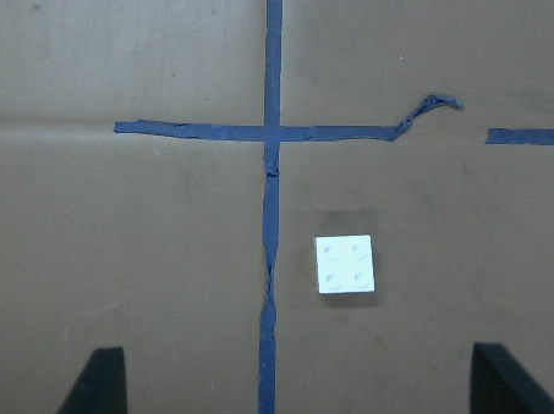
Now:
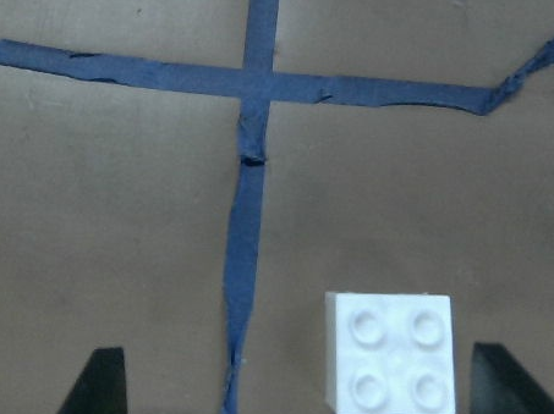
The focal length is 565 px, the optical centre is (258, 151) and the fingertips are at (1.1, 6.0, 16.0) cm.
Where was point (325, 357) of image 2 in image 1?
[315, 267]
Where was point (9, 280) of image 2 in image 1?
[156, 241]
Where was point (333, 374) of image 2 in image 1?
[317, 274]
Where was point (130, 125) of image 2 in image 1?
[209, 160]
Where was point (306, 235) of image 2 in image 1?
[302, 210]
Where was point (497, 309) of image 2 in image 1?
[400, 241]
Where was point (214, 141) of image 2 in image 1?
[252, 165]
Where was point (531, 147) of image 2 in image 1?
[417, 157]
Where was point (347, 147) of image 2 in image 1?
[321, 163]
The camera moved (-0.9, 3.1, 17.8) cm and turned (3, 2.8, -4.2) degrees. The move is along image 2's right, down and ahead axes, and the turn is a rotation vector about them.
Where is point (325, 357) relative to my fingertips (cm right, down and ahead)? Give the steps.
Match in image 1: (315, 267)
Lens distortion: small
With the camera's turn undone = (315, 267) rotated by (-3, -2.8, 4.2) degrees = (278, 301)
Parallax in y = 301 − 357 = -56 px
Pixels from centre = 301 − 151 = 150 px
Depth = (focal length × move down − pixels from centre × move ahead) / parallax = (565 × 3.1 − 150 × 17.8) / (-56) = (1751.5 − 2670) / (-56) = -918.5 / (-56) = 16.4 cm
Right of the camera = (x − centre x) × depth / focal length = (325 − 258) × 16.4 / 565 = 1.9 cm
Down from the camera = (y − centre y) × depth / focal length = (357 − 151) × 16.4 / 565 = 6.0 cm
Offset = (right, down, depth) − fingertips = (1.9, 6.0, 16.4) − (1.1, 6.0, 16.0) = (0.8, 0.0, 0.4) cm
Between the fingers? yes
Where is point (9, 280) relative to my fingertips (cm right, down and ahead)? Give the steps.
Match in image 1: (156, 241)
Lens distortion: small
With the camera's turn undone = (156, 241) rotated by (-3, -2.8, 4.2) degrees = (119, 264)
Parallax in x = 119 − 9 = 110 px
Pixels from centre = 119 − 258 = -139 px
Depth = (focal length × move right − pixels from centre × move ahead) / parallax = (565 × (-0.9) − (-139) × 17.8) / 110 = (-508.5 − (-2474.2)) / 110 = 1965.7 / 110 = 17.9 cm
Right of the camera = (x − centre x) × depth / focal length = (9 − 258) × 17.9 / 565 = -7.9 cm
Down from the camera = (y − centre y) × depth / focal length = (280 − 151) × 17.9 / 565 = 4.1 cm
Offset = (right, down, depth) − fingertips = (-7.9, 4.1, 17.9) − (1.1, 6.0, 16.0) = (-9.0, -1.9, 1.9) cm
Between the fingers? no
